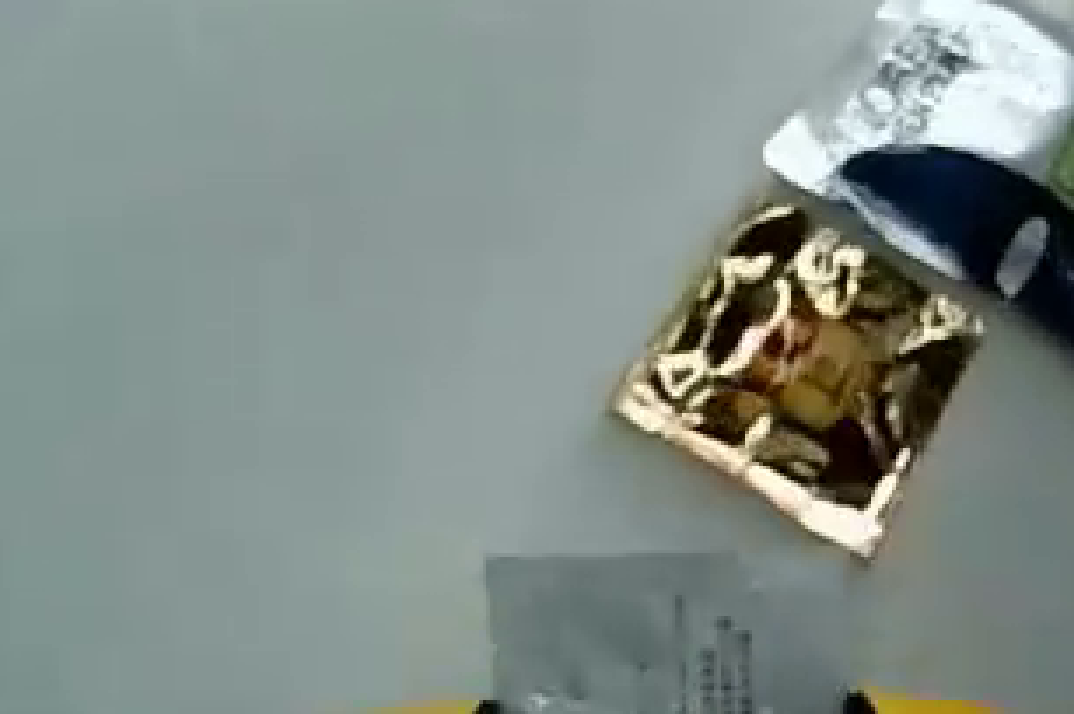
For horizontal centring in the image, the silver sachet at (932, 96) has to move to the left.
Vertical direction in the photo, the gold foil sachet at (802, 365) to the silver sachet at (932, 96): up.
